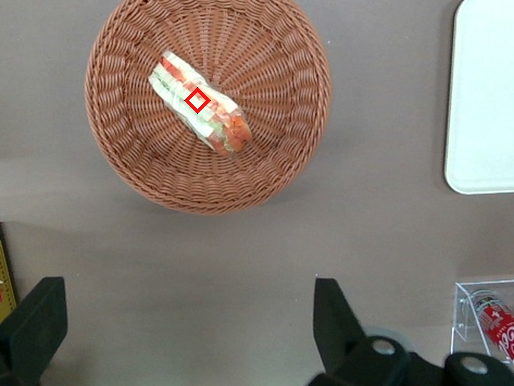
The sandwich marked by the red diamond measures 4.8 cm across.
